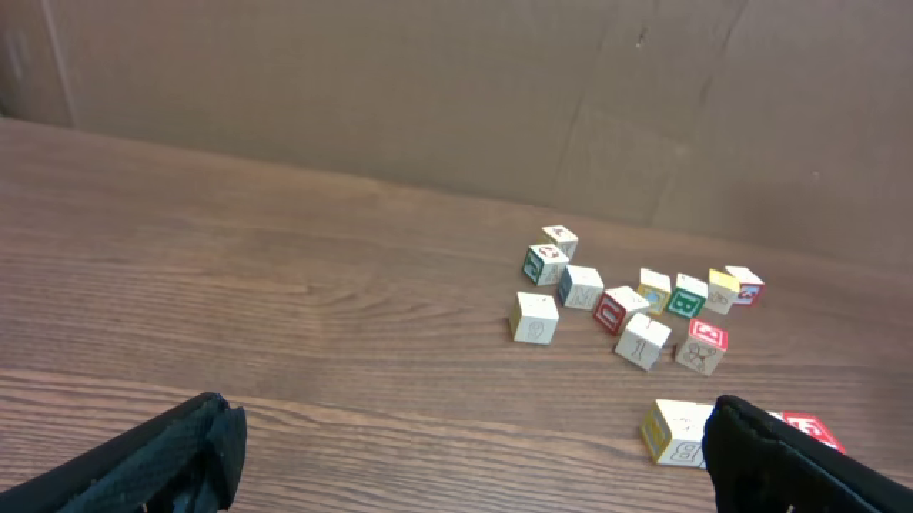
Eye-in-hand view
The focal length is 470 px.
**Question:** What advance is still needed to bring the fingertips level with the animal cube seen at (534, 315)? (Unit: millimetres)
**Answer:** approximately 234 millimetres

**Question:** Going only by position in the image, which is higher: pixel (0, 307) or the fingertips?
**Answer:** pixel (0, 307)

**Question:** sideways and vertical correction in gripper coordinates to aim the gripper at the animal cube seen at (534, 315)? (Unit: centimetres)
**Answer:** 5.9 centimetres right, 12.7 centimetres down

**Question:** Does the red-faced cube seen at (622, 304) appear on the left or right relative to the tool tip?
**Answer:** right

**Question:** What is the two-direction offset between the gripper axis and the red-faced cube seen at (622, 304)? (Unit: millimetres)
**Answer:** 141 millimetres right, 138 millimetres down

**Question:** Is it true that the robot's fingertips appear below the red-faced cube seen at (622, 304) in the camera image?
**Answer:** yes

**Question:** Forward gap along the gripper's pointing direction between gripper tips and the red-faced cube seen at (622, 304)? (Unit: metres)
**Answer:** approximately 0.269 metres

